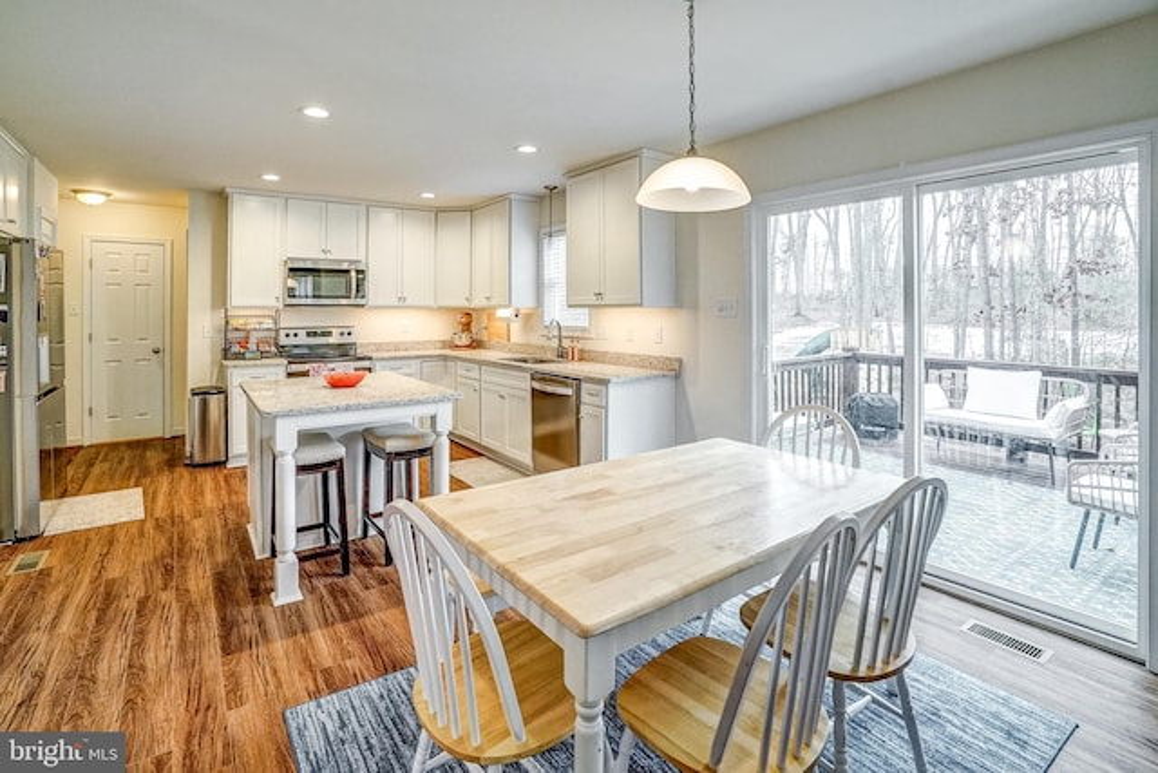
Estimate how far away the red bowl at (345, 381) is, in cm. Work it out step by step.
Opposite edges: (322, 379), (365, 378)
True size ≈ 24.5 cm
Apparent size = sqrt((365 - 322)^2 + (379 - 378)^2) = 43 px
Focal length ≈ 610 px
Distance = focal length * true size / apparent size = 610 * 24.5 / 43 = 347.6 cm
